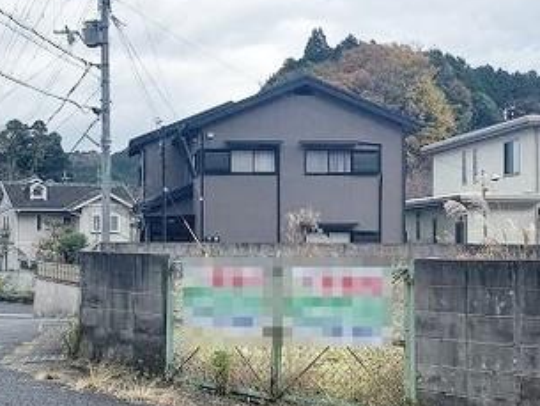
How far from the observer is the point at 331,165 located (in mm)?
28276

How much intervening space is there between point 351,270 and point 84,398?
278cm

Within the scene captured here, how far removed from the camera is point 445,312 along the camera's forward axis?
6.00 m

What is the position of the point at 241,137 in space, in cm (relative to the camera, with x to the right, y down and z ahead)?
(-94, -214, 2782)

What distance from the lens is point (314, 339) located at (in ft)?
22.7

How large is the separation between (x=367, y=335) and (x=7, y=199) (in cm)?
4612

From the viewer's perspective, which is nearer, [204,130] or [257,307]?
[257,307]

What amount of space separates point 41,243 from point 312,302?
39520 millimetres

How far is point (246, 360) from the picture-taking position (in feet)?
24.3

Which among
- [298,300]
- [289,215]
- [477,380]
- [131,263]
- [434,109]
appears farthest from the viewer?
[434,109]

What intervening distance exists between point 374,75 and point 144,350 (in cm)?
4071

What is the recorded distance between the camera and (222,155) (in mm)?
27611

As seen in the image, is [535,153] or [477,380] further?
[535,153]

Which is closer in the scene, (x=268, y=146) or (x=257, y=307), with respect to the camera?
(x=257, y=307)

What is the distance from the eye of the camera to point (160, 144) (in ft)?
104

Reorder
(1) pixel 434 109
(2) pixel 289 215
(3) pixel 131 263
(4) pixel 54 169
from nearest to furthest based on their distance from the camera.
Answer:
(3) pixel 131 263, (2) pixel 289 215, (1) pixel 434 109, (4) pixel 54 169

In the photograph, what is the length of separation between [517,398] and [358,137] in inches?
920

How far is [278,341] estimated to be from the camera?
711cm

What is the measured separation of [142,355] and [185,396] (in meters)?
0.89

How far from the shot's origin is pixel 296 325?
276 inches

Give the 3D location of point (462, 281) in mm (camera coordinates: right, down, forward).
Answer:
(1292, 530, 5907)

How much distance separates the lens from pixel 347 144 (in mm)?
28362

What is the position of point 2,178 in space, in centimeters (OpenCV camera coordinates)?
(-2087, -197, 6440)
